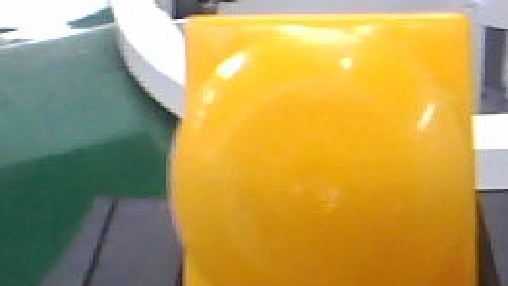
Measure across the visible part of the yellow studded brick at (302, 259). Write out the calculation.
Real size ≈ 3.1 cm
Opposite edges: (182, 259), (478, 259)
Size in the image = 478 - 182 = 296 px
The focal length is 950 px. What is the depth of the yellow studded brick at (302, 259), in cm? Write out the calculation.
Depth = focal length × real size / size in the image = 950 × 3.1 / 296 = 9.9 cm
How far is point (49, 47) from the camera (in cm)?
82.0
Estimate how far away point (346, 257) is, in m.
0.09
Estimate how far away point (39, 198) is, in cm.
63.6
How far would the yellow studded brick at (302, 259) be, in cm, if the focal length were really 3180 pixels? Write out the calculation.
Depth = focal length × real size / size in the image = 3180 × 3.1 / 296 = 33.3 cm
